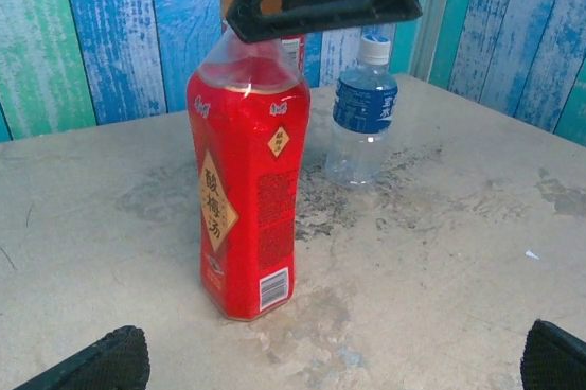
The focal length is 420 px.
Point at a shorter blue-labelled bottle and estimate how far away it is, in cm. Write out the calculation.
Position in the image: (366, 88)
Edge pixels: (350, 186), (376, 35)
Size in pixels = sqrt((376 - 350)**2 + (186 - 35)**2) = 153 px
Real size ~ 16.2 cm
Depth = focal length * real size / size in pixels = 420 * 16.2 / 153 = 44.5 cm
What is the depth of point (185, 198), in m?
0.420
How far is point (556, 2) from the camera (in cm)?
68.2
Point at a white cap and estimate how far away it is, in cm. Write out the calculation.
Position in the image: (375, 48)
Edge pixels: (360, 47), (389, 51)
Size in pixels = sqrt((389 - 360)**2 + (51 - 47)**2) = 29 px
Real size ~ 2.9 cm
Depth = focal length * real size / size in pixels = 420 * 2.9 / 29 = 42.0 cm
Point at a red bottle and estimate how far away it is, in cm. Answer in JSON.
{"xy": [248, 93], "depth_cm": 20.7}
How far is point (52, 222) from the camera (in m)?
0.367
